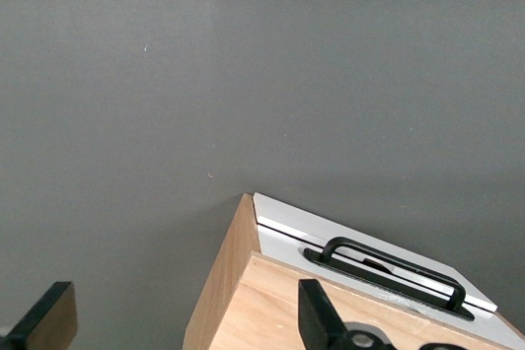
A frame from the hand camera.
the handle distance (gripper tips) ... 39.3cm
